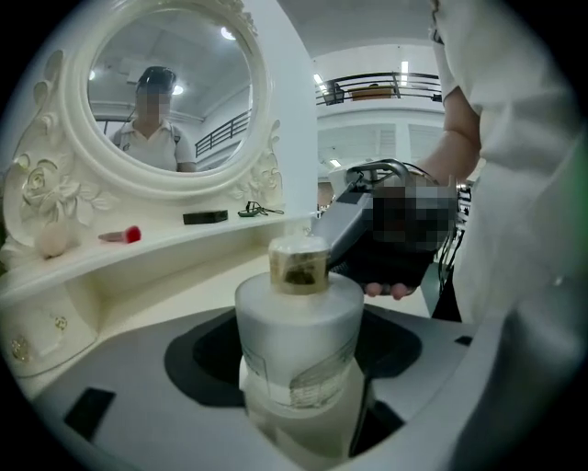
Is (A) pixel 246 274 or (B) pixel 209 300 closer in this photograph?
(B) pixel 209 300

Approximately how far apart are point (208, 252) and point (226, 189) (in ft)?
0.484

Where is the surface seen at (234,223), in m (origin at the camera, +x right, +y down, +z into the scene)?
(-0.101, -0.023, 0.224)

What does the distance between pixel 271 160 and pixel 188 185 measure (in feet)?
0.914

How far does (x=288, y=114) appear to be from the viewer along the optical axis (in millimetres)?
455

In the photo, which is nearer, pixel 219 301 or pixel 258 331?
pixel 258 331

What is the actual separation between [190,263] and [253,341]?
0.255 metres

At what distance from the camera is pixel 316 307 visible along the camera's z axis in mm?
68

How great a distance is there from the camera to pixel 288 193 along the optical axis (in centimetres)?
55.2

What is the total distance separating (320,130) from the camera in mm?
2556

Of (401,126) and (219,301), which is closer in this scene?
(219,301)

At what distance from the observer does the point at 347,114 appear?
7.051 ft

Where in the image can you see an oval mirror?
(169, 97)

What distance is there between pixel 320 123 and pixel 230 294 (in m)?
3.529

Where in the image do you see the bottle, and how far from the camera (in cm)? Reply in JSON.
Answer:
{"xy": [299, 340], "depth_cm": 5.8}

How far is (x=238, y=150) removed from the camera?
1.083 feet

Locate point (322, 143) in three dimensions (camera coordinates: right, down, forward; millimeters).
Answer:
(761, -2472, 3254)

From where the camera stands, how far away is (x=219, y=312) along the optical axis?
0.260 feet

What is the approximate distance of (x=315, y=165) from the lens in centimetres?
81.9
